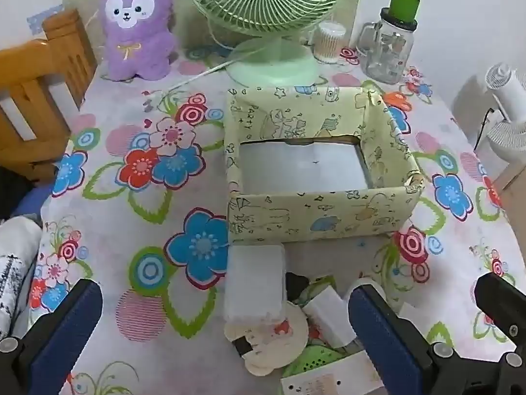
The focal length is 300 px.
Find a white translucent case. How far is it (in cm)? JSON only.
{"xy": [253, 285], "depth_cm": 27.2}
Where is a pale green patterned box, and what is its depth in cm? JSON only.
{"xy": [323, 209], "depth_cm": 26.1}
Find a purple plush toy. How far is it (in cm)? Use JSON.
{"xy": [135, 22], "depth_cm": 42.4}
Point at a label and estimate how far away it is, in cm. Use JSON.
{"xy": [332, 384], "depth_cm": 22.1}
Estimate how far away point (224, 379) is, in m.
0.254
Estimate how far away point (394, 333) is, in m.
0.070
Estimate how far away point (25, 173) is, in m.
0.787
